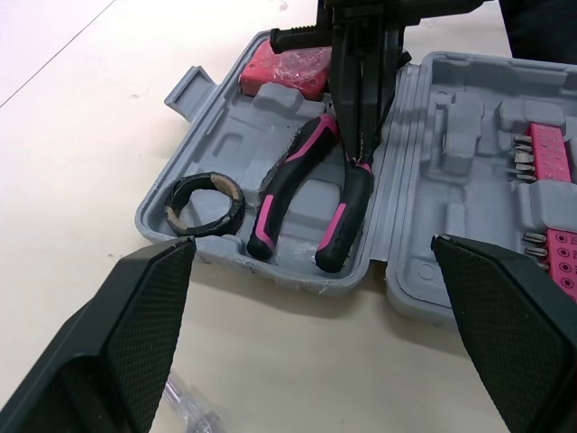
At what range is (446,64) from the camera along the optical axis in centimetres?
24.0

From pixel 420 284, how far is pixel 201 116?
158mm

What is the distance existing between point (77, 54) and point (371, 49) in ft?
0.98

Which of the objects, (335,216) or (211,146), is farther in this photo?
(211,146)

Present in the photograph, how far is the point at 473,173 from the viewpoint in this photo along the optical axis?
0.20m

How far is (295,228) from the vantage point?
0.621ft

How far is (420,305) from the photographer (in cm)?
14.5

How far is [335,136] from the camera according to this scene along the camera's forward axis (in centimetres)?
20.8

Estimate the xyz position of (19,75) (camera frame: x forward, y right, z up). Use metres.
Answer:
(0.318, -0.242, 0.129)

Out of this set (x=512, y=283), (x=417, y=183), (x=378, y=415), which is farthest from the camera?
(x=417, y=183)

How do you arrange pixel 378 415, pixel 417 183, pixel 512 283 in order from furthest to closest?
pixel 417 183 > pixel 378 415 > pixel 512 283

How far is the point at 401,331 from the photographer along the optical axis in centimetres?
16.6

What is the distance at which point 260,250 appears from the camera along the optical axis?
170mm

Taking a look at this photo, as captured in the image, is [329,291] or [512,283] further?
[329,291]

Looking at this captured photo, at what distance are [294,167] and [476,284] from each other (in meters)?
0.13

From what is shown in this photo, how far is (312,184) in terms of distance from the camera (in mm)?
200

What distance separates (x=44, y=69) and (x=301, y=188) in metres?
0.29

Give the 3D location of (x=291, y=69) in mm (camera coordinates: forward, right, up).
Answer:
(236, 3, 100)

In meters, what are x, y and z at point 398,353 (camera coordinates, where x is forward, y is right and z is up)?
(0.161, 0.052, -0.062)

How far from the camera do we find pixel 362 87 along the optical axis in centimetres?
18.0

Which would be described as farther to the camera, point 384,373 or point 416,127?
point 416,127

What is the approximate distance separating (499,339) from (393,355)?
0.10 m

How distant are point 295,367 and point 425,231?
0.10 meters
